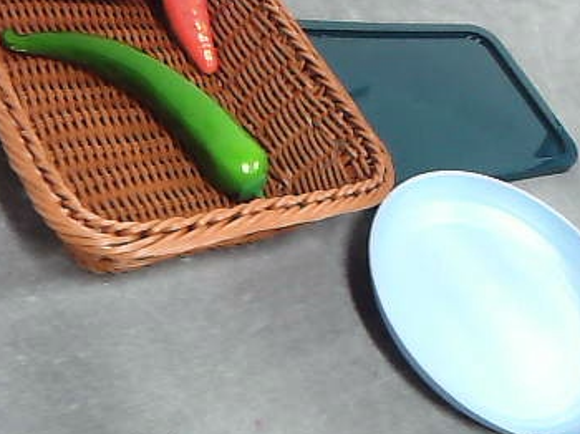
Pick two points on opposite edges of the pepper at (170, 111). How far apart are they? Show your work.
True size ≈ 14.0 cm
Edges: (50, 32), (265, 175)
Size in pixels = √((265 − 50)² + (175 − 32)²) = 258 px
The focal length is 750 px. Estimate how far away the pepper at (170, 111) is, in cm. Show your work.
Depth = focal length × true size ÷ size in pixels = 750 × 14.0 ÷ 258 = 40.7 cm
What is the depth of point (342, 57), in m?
0.559
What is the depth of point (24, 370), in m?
0.331
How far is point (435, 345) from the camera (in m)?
0.441
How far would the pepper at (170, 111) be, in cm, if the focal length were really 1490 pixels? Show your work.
Depth = focal length × true size ÷ size in pixels = 1490 × 14.0 ÷ 258 = 80.9 cm
